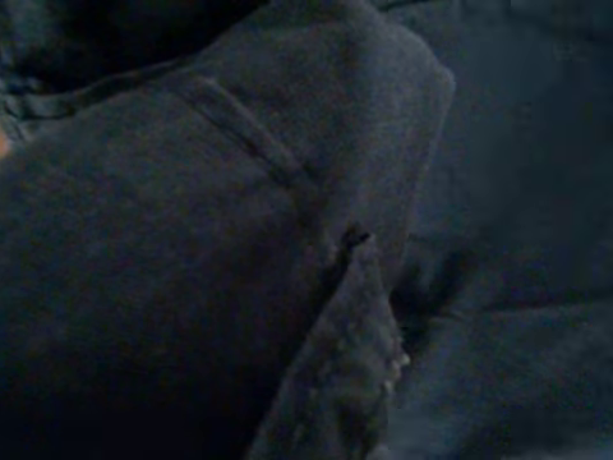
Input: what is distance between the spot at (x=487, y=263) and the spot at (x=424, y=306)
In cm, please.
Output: 3.3 cm
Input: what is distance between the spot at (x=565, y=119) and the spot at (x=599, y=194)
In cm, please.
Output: 3.3 cm
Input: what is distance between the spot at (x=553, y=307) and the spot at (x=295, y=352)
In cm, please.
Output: 14.7 cm
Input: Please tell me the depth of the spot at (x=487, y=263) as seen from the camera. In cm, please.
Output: 18.7 cm
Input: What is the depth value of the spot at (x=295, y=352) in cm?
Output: 8.4 cm
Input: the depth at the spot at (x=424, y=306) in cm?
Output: 19.7 cm
